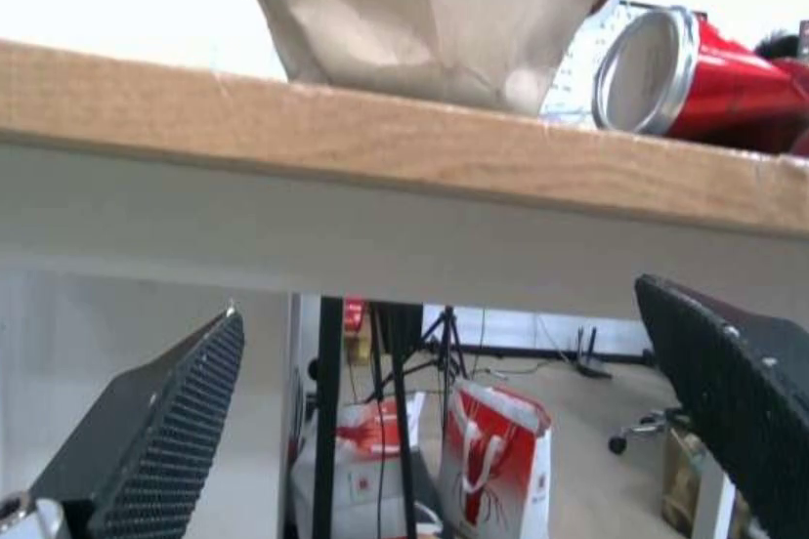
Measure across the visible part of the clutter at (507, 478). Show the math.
Physical size ≈ 31.2 cm
Edge pixels: (440, 475), (551, 480)
Size in the image = √((551 − 440)² + (480 − 475)²) = 111 px
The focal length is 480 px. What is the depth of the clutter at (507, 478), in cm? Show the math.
Distance = focal length × physical size ÷ size in the image = 480 × 31.2 ÷ 111 = 134.9 cm
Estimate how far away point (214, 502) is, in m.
0.82
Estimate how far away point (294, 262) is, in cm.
24.5
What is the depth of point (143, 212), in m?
0.23
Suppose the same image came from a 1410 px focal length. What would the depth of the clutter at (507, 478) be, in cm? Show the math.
Distance = focal length × physical size ÷ size in the image = 1410 × 31.2 ÷ 111 = 396.3 cm
